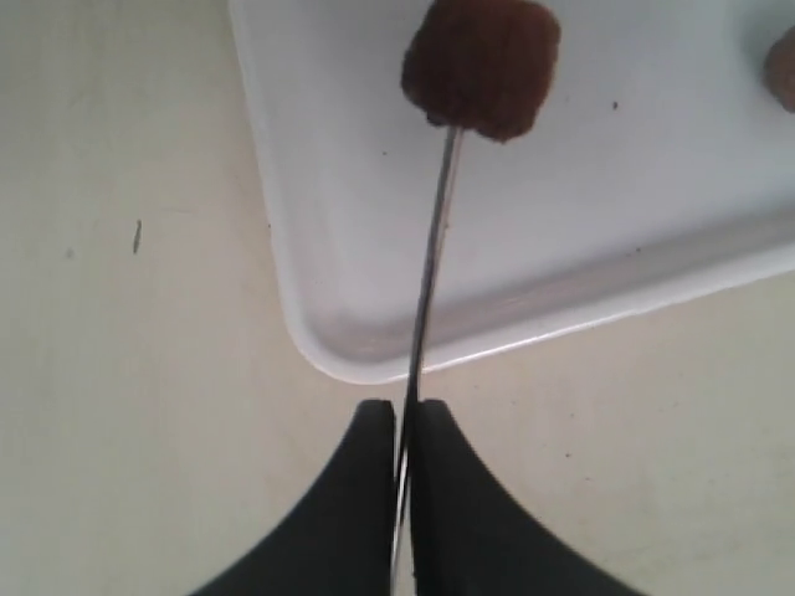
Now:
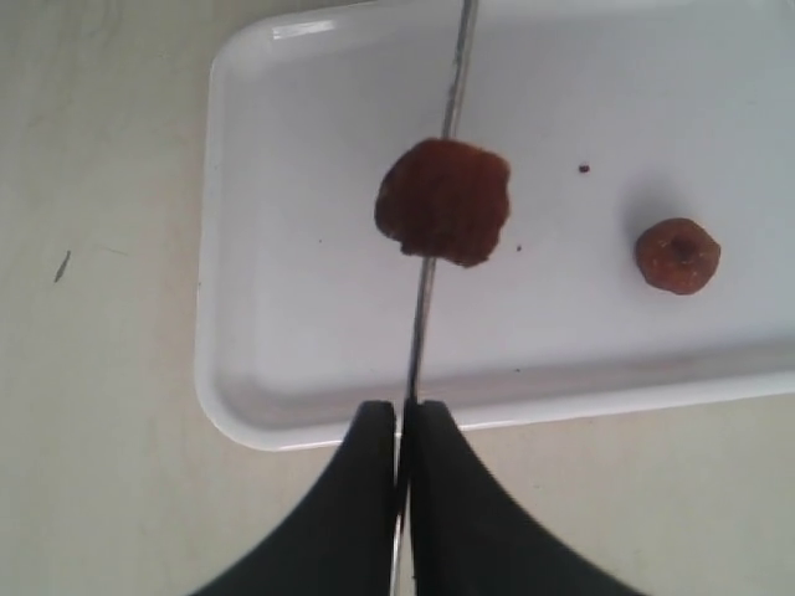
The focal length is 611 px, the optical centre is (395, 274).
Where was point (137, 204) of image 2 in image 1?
[190, 156]
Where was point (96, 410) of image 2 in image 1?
[202, 372]
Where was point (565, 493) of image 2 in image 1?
[719, 377]
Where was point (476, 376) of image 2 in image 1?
[589, 266]
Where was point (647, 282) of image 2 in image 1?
[786, 109]
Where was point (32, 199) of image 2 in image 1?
[92, 175]
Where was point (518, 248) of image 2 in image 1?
[614, 106]
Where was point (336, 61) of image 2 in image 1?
out of view
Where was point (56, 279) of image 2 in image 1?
[134, 249]
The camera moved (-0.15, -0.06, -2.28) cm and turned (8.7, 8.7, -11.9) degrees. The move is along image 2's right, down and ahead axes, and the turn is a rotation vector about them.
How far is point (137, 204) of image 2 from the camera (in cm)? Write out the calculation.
Match in image 1: (190, 156)
Lens distortion: small
With the camera's turn undone = (190, 156) rotated by (-8.7, -8.7, 11.9) degrees = (108, 195)
Shift in x = 108 − 137 = -29 px
Pixels from centre = 108 − 395 = -287 px
Depth = (focal length × move right − pixels from centre × move ahead) / shift = (611 × (-0.15) − (-287) × (-2.28)) / (-29) = (-91.65 − 654.36) / (-29) = -746.01 / (-29) = 25.7 cm
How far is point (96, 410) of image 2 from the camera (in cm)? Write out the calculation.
Match in image 1: (202, 372)
Lens distortion: small
With the camera's turn undone = (202, 372) rotated by (-8.7, -8.7, 11.9) degrees = (57, 423)
Shift in x = 57 − 96 = -39 px
Pixels from centre = 57 − 395 = -338 px
Depth = (focal length × move right − pixels from centre × move ahead) / shift = (611 × (-0.15) − (-338) × (-2.28)) / (-39) = (-91.65 − 770.64) / (-39) = -862.29 / (-39) = 22.1 cm
